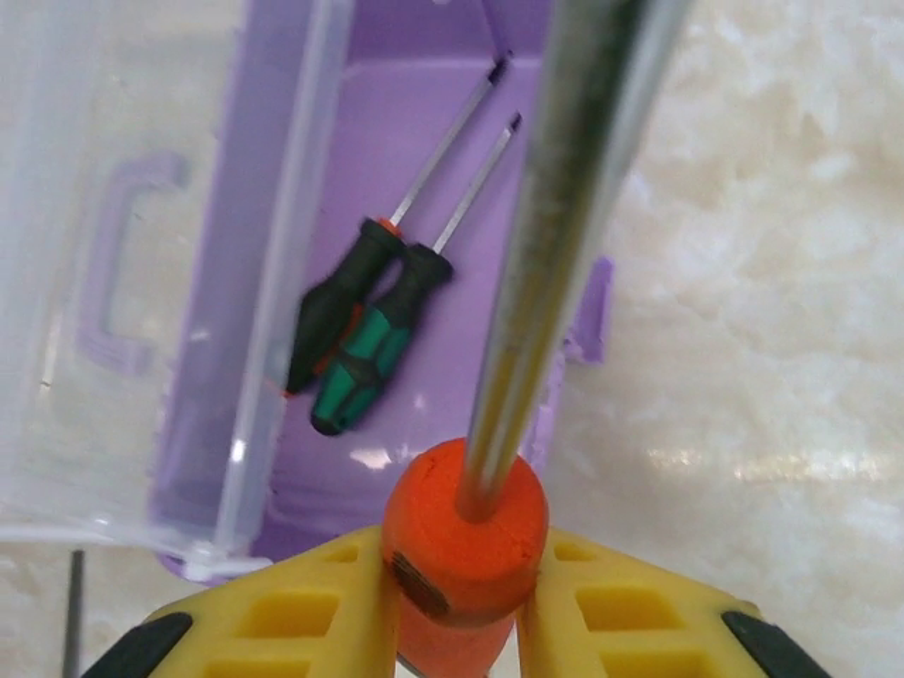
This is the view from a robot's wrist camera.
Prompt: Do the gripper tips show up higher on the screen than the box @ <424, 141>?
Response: No.

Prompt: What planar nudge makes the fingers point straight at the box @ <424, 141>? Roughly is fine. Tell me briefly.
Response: Translate 1 centimetre to the left and 4 centimetres up.

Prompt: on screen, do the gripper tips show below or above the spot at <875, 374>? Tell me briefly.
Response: The gripper tips appear below the spot at <875, 374> in the picture.

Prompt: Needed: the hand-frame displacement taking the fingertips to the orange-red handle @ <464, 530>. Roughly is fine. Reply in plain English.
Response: To get to the orange-red handle @ <464, 530>: 0 centimetres to the right, 2 centimetres up and 1 centimetre back.

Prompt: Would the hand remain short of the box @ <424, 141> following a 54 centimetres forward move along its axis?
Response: No.

